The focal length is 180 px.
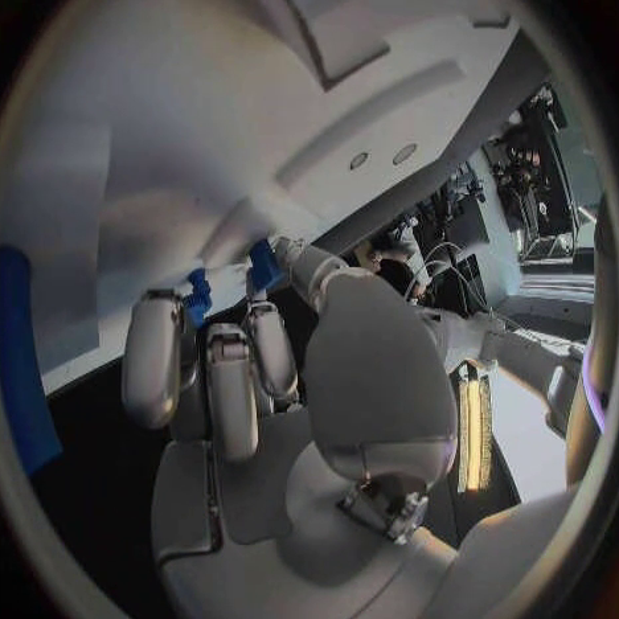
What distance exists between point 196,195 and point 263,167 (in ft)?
0.104

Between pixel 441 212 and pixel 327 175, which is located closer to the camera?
pixel 327 175

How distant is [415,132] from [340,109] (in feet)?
0.210

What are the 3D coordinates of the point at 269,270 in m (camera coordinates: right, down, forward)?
(-0.030, -0.023, 0.128)

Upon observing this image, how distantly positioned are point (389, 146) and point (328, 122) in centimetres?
5.0

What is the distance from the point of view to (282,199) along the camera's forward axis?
101 mm

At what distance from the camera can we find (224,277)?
166mm

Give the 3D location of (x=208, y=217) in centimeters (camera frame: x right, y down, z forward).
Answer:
(-5.1, -3.8, 7.8)

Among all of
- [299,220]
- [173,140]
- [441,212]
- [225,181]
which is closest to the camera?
[173,140]

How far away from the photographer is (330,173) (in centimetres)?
9.1

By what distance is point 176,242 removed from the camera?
0.248 ft

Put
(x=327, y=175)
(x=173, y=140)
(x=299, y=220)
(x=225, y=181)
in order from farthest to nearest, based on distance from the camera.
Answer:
(x=299, y=220), (x=327, y=175), (x=225, y=181), (x=173, y=140)

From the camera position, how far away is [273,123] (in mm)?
52

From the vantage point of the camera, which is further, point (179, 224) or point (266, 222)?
point (266, 222)

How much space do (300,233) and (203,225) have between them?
3.94 inches

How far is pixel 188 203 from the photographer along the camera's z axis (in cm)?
6.1

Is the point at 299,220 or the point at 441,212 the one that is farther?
the point at 441,212

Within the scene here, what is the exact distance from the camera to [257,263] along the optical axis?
13.3cm

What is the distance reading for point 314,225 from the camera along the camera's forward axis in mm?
169

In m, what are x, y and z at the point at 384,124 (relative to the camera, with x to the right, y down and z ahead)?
(0.038, -0.073, 0.066)

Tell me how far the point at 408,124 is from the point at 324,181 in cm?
5.8

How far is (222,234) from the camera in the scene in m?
0.094

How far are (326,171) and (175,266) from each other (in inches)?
4.02
